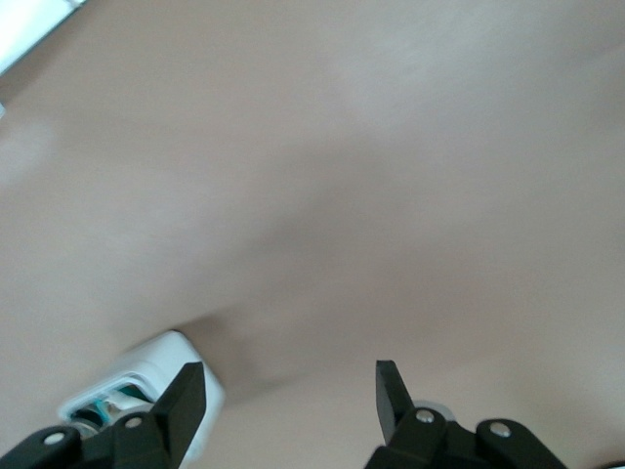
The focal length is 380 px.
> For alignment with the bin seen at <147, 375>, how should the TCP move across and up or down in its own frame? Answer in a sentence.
To center the bin seen at <147, 375> on the tool axis, the gripper moves 0.201 metres to the left and 0.156 metres down.
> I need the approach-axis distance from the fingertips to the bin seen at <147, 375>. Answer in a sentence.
The along-axis distance from the fingertips to the bin seen at <147, 375> works out to 0.305 metres.
